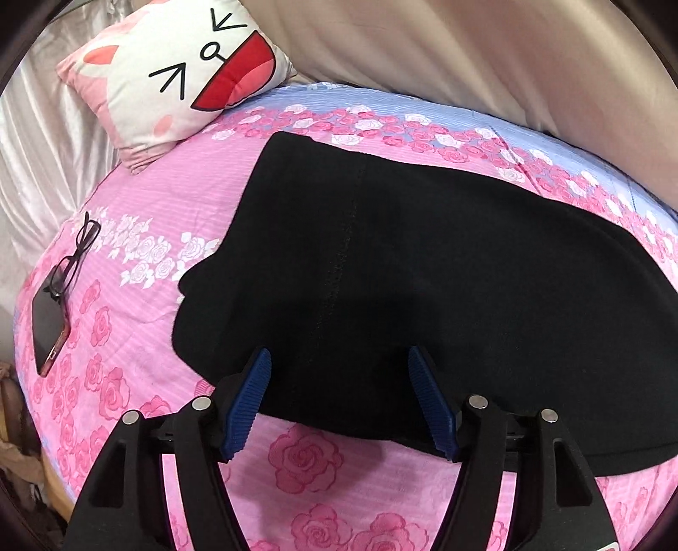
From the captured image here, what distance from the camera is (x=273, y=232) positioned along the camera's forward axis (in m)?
0.16

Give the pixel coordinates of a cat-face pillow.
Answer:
(178, 71)

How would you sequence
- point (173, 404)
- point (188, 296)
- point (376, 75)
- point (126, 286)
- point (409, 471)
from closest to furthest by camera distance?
point (409, 471) < point (173, 404) < point (188, 296) < point (126, 286) < point (376, 75)

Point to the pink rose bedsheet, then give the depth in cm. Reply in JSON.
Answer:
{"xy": [169, 203], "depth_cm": 23.6}

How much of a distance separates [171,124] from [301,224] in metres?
0.36

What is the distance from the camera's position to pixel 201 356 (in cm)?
13.3

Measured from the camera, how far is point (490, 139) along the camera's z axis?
0.921ft

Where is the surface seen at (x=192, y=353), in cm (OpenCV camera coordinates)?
(-8.9, 4.3, 13.4)

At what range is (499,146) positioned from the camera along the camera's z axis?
0.27 m

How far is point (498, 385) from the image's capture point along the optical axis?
4.28 inches

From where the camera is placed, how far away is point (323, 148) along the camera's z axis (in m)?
0.19

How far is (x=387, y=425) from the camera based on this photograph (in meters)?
0.11

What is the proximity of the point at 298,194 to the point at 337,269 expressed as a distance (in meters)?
0.07

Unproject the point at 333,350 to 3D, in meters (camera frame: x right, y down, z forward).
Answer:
(-0.003, 0.034, 0.126)

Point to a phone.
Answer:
[48, 334]

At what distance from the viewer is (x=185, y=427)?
58 mm

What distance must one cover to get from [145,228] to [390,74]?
433 millimetres

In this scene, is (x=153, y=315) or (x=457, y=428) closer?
(x=457, y=428)

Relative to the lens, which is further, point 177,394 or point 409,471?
point 177,394

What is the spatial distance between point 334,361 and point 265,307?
49mm
